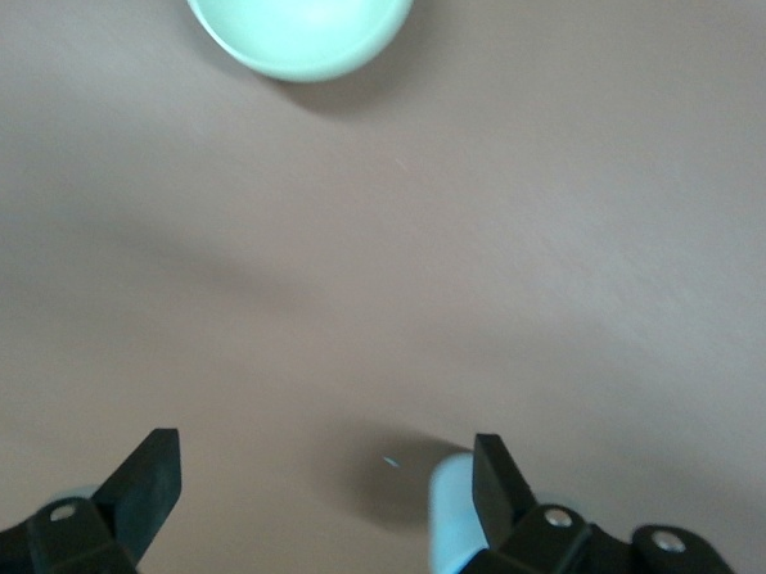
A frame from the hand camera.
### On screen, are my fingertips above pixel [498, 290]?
no

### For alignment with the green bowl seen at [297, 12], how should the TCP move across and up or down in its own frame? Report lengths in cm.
left by 3.0 cm and up by 21.7 cm

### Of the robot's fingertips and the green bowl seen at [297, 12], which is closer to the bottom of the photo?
the robot's fingertips

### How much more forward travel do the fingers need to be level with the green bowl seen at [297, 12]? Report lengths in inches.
7.1 in

